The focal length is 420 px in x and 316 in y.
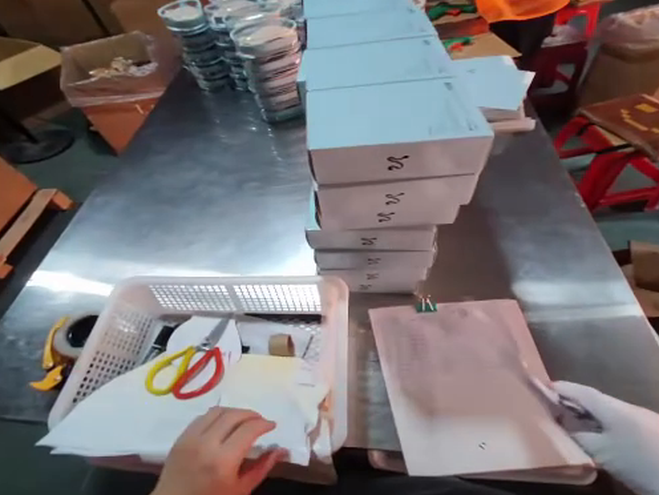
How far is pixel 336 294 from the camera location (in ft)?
2.238

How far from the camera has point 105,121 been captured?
86.52 inches

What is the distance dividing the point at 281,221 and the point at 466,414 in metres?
0.608

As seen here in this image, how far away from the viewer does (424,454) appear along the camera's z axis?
2.047 ft

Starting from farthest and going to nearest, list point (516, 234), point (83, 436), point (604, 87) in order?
point (604, 87) > point (516, 234) > point (83, 436)

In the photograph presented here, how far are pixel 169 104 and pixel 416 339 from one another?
50.82 inches

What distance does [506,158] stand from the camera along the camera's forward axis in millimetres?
999

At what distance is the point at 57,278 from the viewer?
940 millimetres

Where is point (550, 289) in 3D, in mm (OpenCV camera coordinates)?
(378, 90, 769)

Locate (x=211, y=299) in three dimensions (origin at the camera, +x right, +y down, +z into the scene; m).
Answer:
(-0.216, 0.123, 0.768)

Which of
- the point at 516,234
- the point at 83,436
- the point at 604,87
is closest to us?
the point at 83,436

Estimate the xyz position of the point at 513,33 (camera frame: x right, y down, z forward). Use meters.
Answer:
(0.683, -1.063, 1.526)

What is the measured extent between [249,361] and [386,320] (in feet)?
0.790

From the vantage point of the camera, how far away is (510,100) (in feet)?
3.224

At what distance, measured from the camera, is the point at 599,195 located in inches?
59.56

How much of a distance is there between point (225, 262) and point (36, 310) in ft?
1.366

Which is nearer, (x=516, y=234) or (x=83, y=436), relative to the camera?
(x=83, y=436)

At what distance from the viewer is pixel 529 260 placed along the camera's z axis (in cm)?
80.8

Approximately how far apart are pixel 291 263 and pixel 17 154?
289.7cm

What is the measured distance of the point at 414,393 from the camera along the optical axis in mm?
665

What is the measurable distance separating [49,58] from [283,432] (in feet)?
9.787

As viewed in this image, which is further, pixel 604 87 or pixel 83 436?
pixel 604 87
